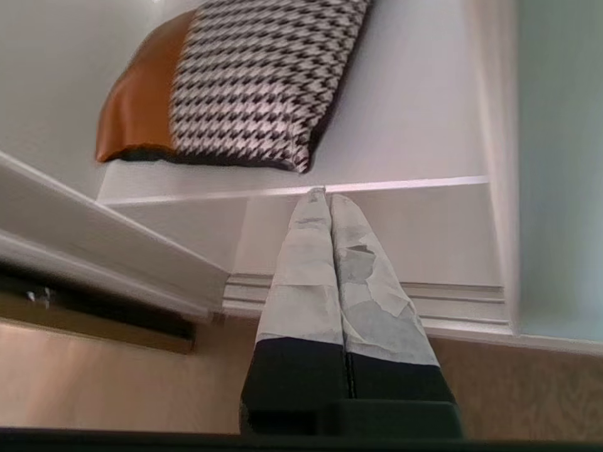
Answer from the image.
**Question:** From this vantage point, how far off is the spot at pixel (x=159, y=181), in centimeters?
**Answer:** Roughly 66.0 centimeters

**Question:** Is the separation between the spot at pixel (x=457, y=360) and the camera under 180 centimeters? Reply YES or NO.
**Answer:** YES

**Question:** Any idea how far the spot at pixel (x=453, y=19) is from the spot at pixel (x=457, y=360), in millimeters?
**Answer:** Roughly 657 millimeters

